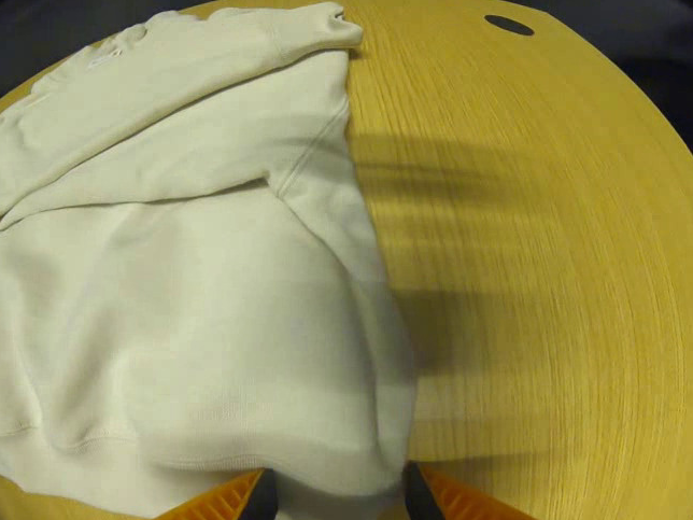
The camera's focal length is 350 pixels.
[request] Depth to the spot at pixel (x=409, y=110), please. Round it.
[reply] 19 cm
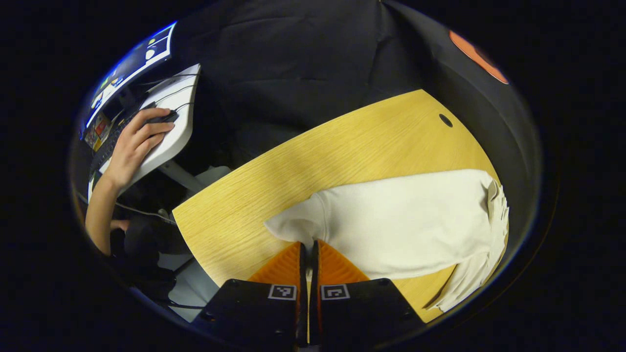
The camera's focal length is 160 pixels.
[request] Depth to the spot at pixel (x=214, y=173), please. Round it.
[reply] 81 cm
